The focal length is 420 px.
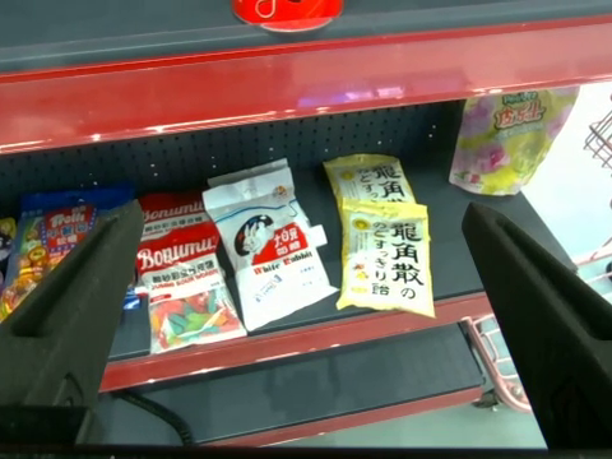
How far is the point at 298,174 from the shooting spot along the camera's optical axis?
732 mm

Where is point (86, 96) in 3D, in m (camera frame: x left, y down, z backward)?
(0.115, -0.070, -0.213)

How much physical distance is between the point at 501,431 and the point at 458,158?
65.7 centimetres

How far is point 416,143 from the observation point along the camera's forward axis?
768 millimetres

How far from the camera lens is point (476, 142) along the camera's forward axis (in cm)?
69.3

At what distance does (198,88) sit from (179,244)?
1.275 ft

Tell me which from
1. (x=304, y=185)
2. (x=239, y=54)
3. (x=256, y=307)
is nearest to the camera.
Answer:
(x=239, y=54)

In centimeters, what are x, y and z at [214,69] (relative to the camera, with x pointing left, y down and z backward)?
(4.9, -8.6, -22.5)

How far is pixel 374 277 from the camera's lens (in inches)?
23.69

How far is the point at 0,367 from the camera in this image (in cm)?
6.8

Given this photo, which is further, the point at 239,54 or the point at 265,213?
the point at 265,213

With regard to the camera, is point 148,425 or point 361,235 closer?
point 361,235

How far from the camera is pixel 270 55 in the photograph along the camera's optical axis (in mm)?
230

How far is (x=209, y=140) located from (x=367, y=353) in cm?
59.6

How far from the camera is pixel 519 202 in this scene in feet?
2.46

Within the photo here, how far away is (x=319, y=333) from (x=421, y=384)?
468 mm

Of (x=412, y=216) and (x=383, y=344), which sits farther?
(x=383, y=344)

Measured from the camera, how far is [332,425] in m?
0.89

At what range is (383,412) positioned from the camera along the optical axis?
915 millimetres

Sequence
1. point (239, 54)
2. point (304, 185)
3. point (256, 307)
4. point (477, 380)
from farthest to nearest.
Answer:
point (477, 380) → point (304, 185) → point (256, 307) → point (239, 54)

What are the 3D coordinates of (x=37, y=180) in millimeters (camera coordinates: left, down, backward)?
(412, -75, -617)

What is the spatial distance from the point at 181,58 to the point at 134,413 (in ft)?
2.75

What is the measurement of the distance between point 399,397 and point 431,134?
0.55 meters
